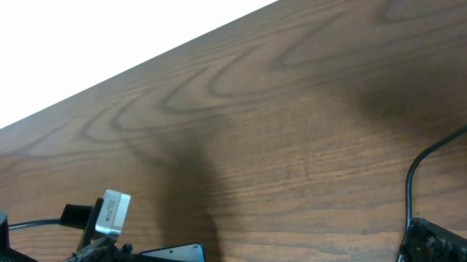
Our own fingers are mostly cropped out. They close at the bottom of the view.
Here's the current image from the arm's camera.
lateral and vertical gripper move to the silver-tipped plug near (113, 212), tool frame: Left: 128 millimeters, then down: 90 millimeters.
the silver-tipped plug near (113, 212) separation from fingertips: 210 millimeters.
